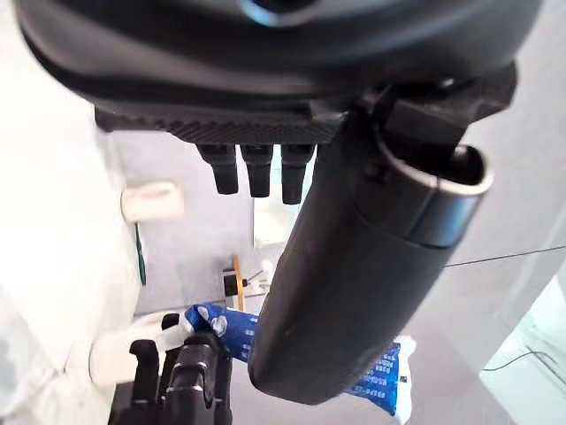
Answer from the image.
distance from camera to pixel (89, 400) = 45.0 centimetres
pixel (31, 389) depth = 29.5 centimetres
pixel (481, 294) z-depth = 101.5 centimetres
